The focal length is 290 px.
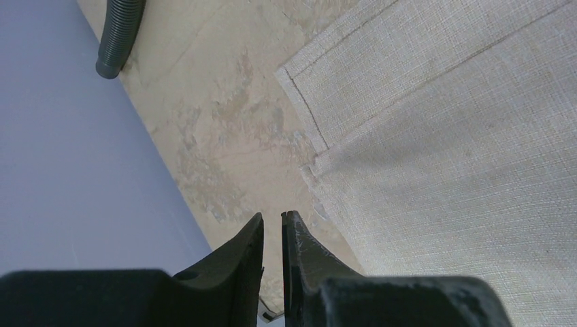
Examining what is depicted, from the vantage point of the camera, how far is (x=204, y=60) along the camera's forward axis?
0.226m

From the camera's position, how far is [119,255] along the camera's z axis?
33.1cm

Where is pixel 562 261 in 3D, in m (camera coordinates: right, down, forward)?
(0.114, 0.040, 0.122)

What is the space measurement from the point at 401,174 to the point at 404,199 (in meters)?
0.015

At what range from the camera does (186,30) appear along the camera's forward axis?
0.226 metres

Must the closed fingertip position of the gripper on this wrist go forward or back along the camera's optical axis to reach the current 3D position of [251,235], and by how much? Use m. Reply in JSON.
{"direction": "back", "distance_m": 0.040}

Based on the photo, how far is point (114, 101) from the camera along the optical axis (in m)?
0.370

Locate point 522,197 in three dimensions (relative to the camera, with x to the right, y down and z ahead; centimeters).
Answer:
(9.8, 1.3, 12.3)

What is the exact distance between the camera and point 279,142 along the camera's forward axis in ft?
0.676

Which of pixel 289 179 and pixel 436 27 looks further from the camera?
pixel 289 179

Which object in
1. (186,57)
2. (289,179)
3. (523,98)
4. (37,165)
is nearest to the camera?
(523,98)

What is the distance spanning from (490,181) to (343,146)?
2.94 inches

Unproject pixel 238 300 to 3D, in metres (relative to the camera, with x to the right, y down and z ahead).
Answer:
(-0.013, 0.032, 0.071)

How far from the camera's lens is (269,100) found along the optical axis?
0.645ft

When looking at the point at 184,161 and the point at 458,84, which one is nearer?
the point at 458,84

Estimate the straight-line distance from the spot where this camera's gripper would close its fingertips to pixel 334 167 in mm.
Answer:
54

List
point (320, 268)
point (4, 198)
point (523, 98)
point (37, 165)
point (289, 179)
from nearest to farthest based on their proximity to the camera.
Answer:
point (320, 268), point (523, 98), point (289, 179), point (4, 198), point (37, 165)

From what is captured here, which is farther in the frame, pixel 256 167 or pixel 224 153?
pixel 224 153

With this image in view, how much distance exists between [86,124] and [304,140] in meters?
0.305

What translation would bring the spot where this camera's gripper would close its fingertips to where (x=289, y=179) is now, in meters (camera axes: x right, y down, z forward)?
(0.005, -0.015, 0.066)

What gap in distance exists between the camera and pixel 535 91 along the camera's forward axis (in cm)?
10.7

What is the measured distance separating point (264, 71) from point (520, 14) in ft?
0.436

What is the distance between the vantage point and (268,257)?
274mm

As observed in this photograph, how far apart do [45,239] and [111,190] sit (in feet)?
0.256

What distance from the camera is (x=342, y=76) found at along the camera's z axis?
15.5 centimetres

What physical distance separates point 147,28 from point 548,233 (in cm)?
31.3

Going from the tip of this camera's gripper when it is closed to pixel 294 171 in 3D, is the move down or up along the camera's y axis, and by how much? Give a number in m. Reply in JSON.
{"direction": "up", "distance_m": 0.021}
